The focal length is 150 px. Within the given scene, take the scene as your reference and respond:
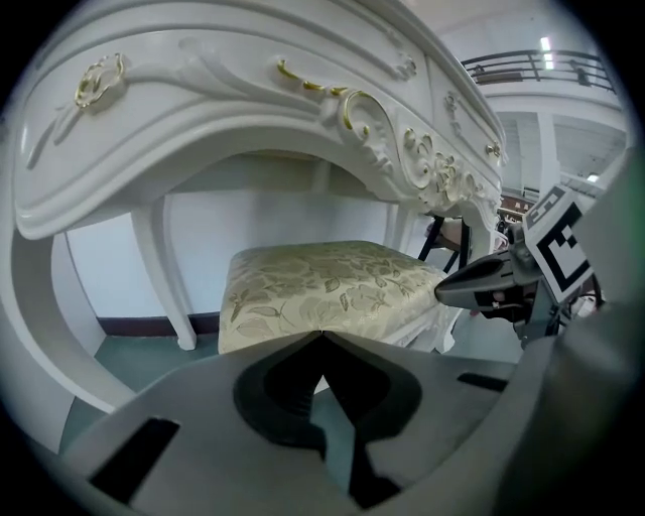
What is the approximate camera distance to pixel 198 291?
0.47 meters

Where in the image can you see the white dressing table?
[252,111]

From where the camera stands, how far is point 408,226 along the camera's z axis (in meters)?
0.64

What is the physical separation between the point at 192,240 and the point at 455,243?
97.8 cm

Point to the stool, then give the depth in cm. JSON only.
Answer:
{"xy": [323, 288], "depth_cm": 15.1}

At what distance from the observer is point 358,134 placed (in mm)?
76

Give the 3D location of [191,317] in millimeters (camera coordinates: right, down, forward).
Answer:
(-525, 240, 479)

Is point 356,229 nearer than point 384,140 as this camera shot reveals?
No

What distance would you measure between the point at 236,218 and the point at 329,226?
0.34 metres

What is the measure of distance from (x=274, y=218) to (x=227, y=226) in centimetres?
15.7

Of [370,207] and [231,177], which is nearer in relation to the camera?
[231,177]

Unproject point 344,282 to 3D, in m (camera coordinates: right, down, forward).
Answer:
(0.023, 0.026, 0.161)

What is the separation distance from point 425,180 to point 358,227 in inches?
21.79

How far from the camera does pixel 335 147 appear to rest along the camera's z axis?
8.3 centimetres

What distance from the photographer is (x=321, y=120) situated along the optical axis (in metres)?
0.07

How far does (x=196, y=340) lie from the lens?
0.48 metres

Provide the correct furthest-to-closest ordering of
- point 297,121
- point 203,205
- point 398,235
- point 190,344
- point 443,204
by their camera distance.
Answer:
1. point 398,235
2. point 190,344
3. point 203,205
4. point 443,204
5. point 297,121

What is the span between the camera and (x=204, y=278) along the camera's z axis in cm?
46.1

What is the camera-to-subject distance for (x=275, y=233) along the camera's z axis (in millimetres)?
518
